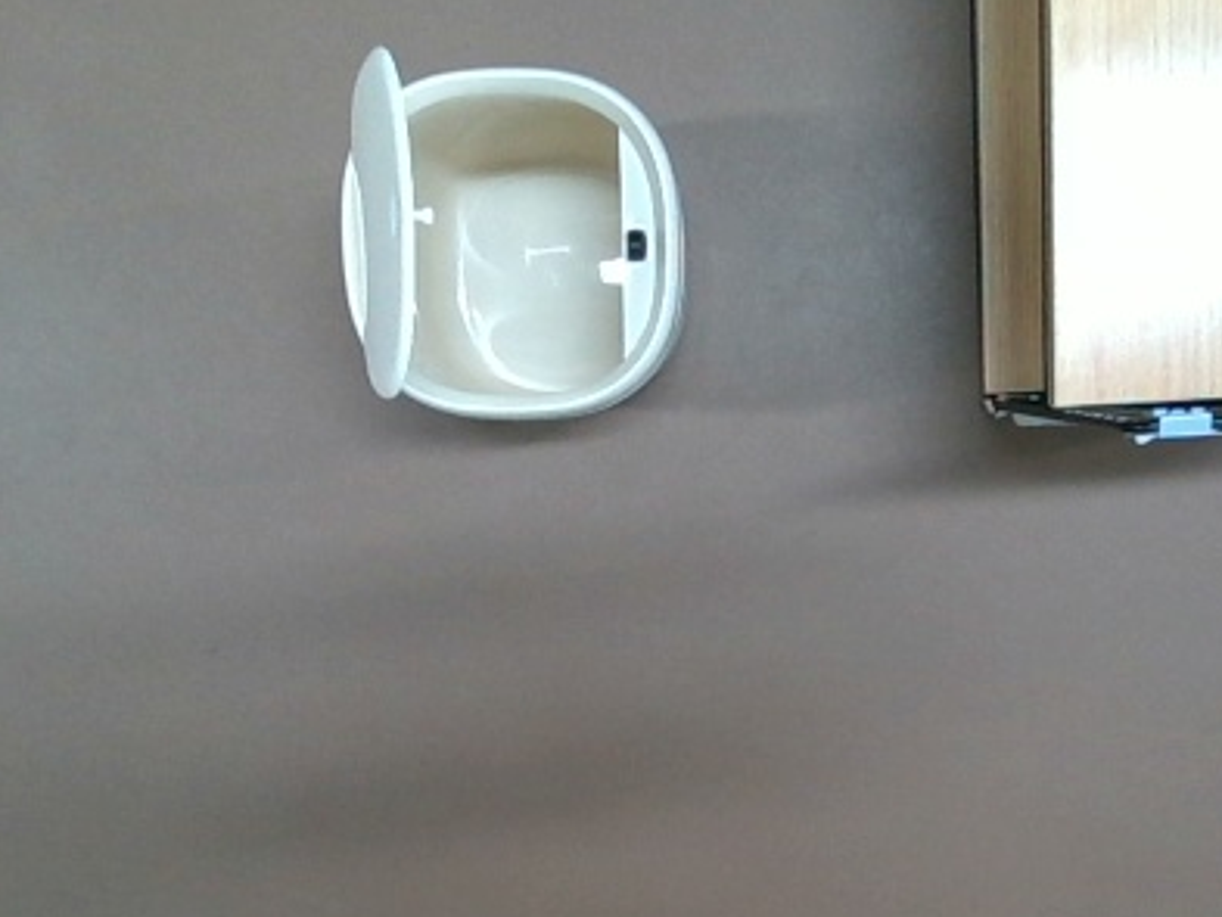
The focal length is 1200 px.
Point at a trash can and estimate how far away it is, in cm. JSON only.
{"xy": [514, 237], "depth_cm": 58.9}
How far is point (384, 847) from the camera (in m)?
0.665
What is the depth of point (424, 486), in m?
0.621
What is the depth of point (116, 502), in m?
0.630
